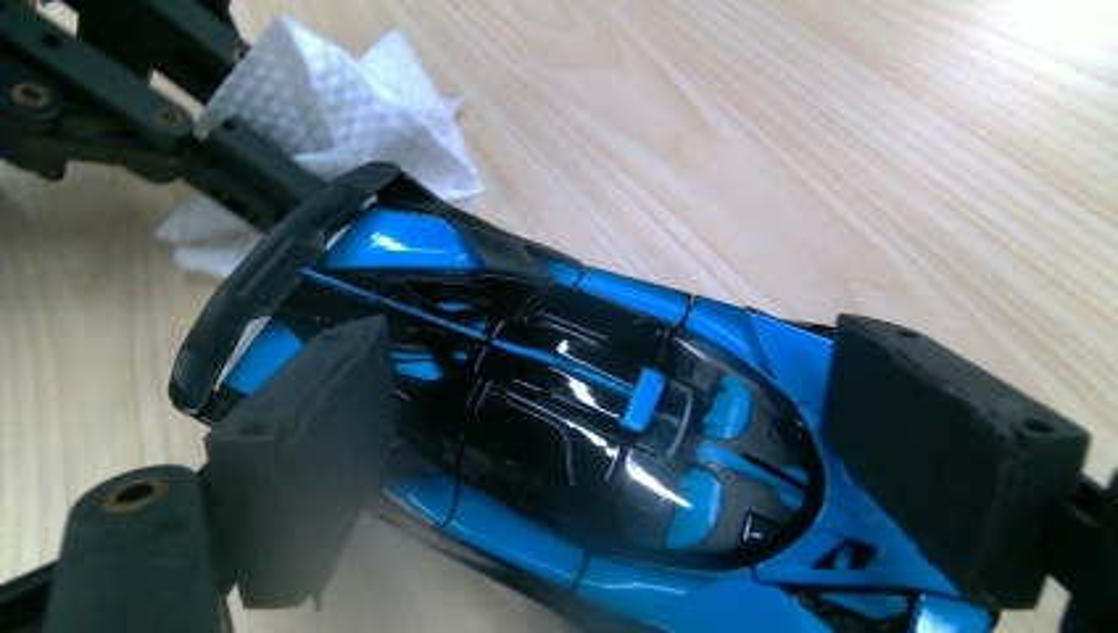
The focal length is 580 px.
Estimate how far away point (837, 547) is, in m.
0.09
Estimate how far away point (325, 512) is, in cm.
6.4
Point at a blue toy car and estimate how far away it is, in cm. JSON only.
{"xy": [610, 465], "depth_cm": 9.3}
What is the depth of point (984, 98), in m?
0.18
